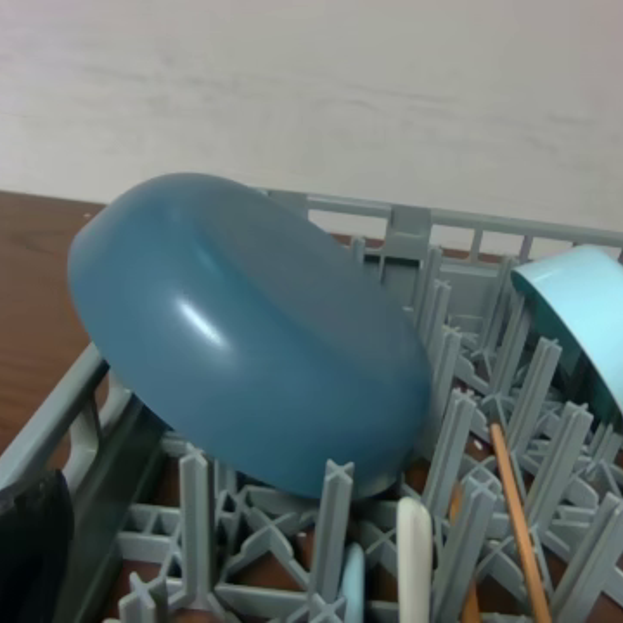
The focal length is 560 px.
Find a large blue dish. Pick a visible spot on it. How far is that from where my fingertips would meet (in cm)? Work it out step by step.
Where the fingertips would meet: pixel (351, 515), depth ~ 9.5 cm
Large blue dish: pixel (260, 343), depth ~ 21.1 cm
Ahead = object depth - fingertip depth = 21.1 - 9.5 = 11.6 cm
Right of the fingertips ~ -3.4 cm
Down from the fingertips ~ -2.2 cm
Straight-line distance = sqrt(ahead**2 + right**2 + down**2) = sqrt(11.6**2 + (-3.4)**2 + (-2.2)**2) = 12.3 cm
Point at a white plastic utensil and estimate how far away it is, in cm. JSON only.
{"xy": [414, 520], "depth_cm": 26.6}
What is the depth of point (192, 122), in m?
0.552
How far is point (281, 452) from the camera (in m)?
0.210
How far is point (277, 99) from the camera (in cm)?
53.6
